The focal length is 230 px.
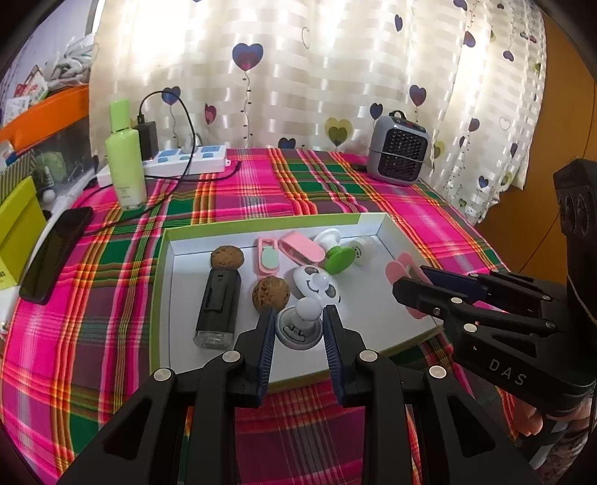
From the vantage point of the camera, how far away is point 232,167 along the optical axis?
1.227 ft

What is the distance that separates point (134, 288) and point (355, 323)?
0.672 ft

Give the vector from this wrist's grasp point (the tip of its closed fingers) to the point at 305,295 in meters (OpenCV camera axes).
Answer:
(0.006, -0.002, 0.050)

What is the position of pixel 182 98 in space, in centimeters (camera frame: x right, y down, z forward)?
(-25.6, -34.3, 37.4)

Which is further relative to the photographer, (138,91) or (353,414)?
(138,91)

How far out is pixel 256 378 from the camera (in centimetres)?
7.1

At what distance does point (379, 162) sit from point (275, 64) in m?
0.292

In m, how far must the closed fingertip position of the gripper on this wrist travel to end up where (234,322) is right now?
0.058

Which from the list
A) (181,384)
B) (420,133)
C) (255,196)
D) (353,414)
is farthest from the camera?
(420,133)

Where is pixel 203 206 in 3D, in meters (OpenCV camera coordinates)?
(-0.120, -0.061, 0.272)

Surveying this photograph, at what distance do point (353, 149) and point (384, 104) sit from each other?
0.151m

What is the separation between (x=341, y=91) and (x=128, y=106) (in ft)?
1.473

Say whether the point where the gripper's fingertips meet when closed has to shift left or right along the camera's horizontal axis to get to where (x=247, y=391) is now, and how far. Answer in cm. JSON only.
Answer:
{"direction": "left", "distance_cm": 1.7}

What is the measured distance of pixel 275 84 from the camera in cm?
38.3

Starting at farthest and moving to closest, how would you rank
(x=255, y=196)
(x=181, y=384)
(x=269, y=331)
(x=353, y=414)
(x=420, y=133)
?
(x=420, y=133), (x=255, y=196), (x=353, y=414), (x=269, y=331), (x=181, y=384)

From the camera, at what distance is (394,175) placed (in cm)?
39.5

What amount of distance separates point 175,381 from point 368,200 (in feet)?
1.137

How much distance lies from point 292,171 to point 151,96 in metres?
0.374

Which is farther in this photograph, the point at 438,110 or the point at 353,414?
the point at 438,110

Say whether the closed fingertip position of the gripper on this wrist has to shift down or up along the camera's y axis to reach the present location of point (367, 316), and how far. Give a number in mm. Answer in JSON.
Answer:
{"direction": "down", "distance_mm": 21}

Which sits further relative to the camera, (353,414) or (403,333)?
(403,333)

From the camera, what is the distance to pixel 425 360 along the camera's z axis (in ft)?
0.535

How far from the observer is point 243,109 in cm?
41.1

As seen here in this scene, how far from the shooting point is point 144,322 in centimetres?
15.5

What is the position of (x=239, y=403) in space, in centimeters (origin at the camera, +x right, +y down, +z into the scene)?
(-2.0, 5.1, 6.5)

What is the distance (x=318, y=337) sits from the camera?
0.113m

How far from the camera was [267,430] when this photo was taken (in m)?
0.116
